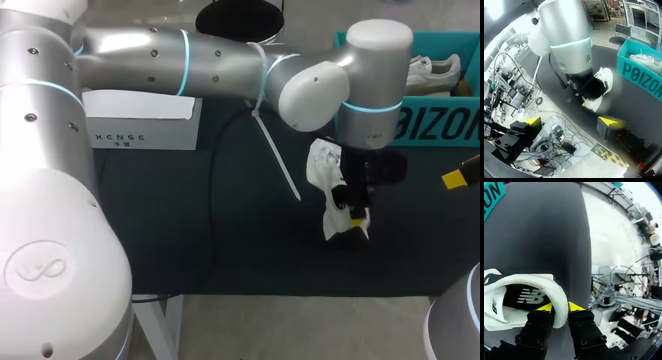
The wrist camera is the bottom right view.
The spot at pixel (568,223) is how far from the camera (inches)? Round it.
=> 8in
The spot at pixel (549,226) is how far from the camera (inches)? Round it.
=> 7in
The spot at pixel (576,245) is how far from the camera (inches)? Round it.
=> 8in
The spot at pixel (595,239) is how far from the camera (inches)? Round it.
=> 46in
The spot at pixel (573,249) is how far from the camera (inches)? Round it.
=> 8in
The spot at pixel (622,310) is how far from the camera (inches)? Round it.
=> 39in
